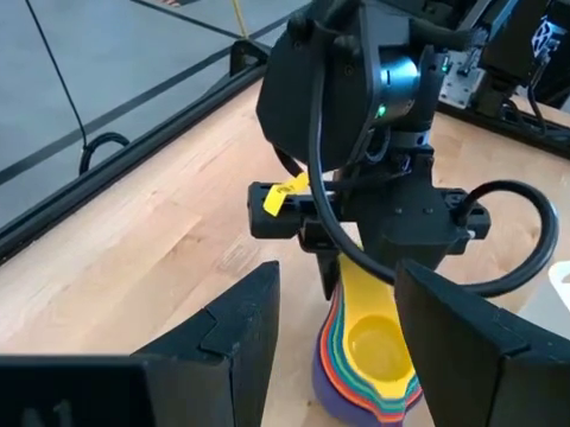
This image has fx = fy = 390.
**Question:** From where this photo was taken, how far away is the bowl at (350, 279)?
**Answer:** 26.3 cm

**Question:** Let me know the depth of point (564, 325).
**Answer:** 29.5 cm

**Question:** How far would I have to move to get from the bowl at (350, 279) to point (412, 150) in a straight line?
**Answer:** 9.6 cm

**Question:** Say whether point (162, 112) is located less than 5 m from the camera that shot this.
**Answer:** yes

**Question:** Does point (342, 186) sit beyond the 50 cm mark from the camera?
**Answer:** no

